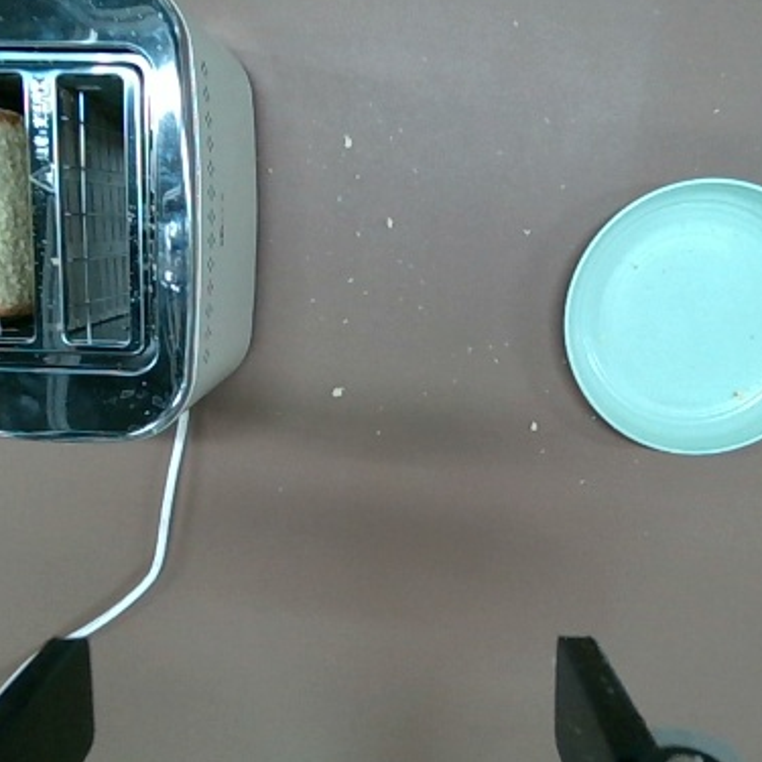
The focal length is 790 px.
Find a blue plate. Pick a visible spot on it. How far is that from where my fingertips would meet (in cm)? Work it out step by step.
Where the fingertips would meet: at (327, 653), depth ≈ 16.4 cm
Blue plate: at (706, 291), depth ≈ 56.9 cm
Ahead = object depth − fingertip depth = 56.9 − 16.4 = 40.5 cm
Right of the fingertips ≈ 24.9 cm
Down from the fingertips ≈ -10.9 cm
Total distance = √(ahead² + right² + down²) = √(40.5² + 24.9² + (-10.9)²) = 48.8 cm
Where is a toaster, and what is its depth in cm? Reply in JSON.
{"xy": [133, 102], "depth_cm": 39.2}
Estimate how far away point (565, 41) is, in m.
0.55
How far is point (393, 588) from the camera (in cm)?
62.5
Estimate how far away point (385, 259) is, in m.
0.58
